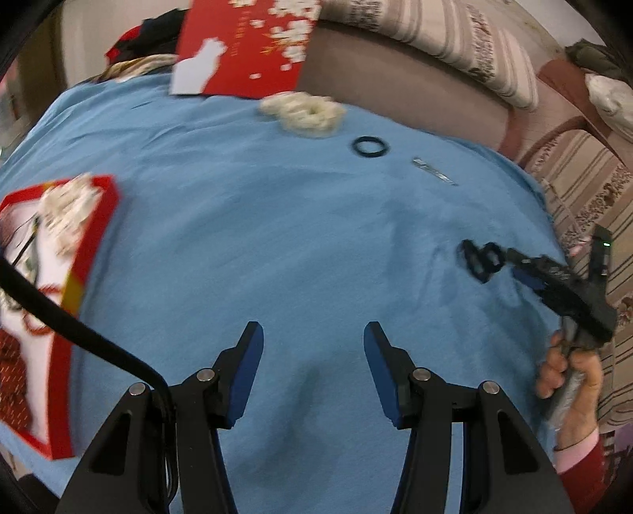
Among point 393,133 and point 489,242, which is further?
point 393,133

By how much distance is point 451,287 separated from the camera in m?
0.226

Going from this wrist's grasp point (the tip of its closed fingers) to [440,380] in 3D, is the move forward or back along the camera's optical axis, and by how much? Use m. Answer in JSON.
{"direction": "back", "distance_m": 0.063}

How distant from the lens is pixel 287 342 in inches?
6.52

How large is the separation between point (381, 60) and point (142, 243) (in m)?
0.525

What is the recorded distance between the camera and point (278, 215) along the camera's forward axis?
0.717 feet

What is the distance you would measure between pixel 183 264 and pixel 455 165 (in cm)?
46.0

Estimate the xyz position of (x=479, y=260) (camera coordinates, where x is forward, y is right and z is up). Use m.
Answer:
(0.248, 0.200, 0.005)

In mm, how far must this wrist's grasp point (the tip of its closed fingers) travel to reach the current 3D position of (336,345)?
51

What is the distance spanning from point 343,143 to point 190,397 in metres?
0.335

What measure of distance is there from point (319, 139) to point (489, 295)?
0.297 meters

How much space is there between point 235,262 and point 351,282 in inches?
3.81

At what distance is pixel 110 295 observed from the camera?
14.5 cm

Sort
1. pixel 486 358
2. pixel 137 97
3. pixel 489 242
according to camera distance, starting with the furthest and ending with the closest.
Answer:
pixel 137 97
pixel 489 242
pixel 486 358

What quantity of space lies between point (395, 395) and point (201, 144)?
12.31 inches

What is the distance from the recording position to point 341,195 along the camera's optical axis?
0.248 metres

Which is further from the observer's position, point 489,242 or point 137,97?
point 137,97

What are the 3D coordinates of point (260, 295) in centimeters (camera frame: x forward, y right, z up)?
(18.0, -4.1, -2.3)

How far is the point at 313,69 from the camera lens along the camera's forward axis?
37.4cm

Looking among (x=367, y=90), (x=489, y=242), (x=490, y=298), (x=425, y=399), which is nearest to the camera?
(x=425, y=399)

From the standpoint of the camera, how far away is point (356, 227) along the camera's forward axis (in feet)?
0.760

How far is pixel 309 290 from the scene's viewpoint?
0.191 meters

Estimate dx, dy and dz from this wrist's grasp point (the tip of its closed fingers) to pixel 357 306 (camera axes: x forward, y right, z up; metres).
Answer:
(0.062, 0.035, 0.001)

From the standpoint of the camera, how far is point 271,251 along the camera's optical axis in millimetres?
200

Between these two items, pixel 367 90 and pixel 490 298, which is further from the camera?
pixel 367 90

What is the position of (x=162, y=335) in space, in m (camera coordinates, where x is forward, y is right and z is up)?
(0.145, -0.109, -0.051)

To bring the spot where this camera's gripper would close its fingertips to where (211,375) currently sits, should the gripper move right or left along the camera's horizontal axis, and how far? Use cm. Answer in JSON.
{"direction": "left", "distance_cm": 3.6}
